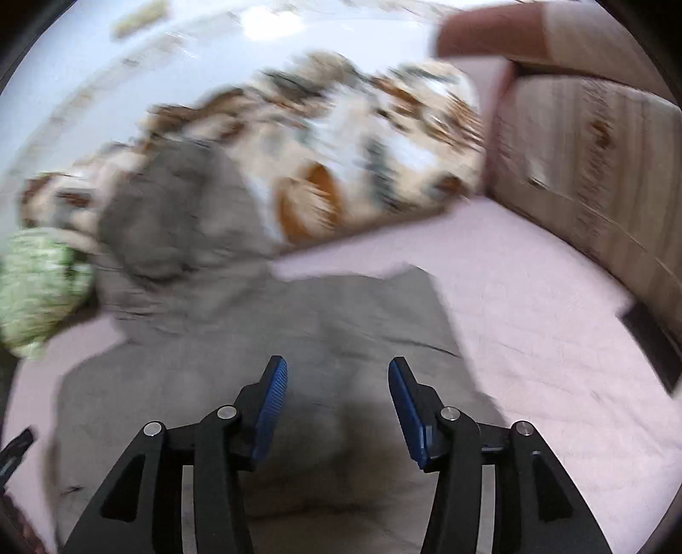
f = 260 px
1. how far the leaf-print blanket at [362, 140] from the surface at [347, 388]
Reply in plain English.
Close to 36 centimetres.
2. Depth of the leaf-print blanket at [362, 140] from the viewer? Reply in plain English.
Maybe 36 centimetres.
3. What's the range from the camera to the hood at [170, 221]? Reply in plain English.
Close to 30 centimetres.
